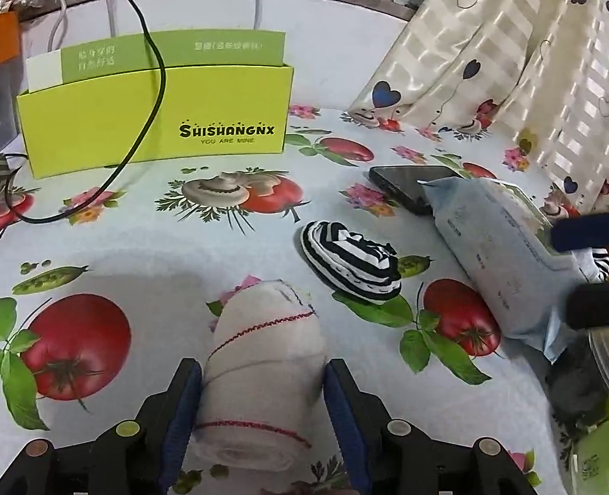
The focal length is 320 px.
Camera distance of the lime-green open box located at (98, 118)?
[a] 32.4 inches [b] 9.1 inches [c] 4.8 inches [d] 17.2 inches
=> [b] 9.1 inches
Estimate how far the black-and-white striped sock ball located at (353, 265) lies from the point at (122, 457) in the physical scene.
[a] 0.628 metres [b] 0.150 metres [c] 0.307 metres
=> [b] 0.150 metres
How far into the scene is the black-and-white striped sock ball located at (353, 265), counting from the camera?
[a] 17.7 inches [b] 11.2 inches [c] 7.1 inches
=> [c] 7.1 inches
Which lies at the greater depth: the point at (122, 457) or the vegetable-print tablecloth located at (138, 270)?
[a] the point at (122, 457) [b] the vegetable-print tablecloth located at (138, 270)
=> [b] the vegetable-print tablecloth located at (138, 270)
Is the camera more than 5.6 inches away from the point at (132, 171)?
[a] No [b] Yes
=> [b] Yes
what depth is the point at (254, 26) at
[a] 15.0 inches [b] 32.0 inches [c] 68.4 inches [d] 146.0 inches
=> [a] 15.0 inches
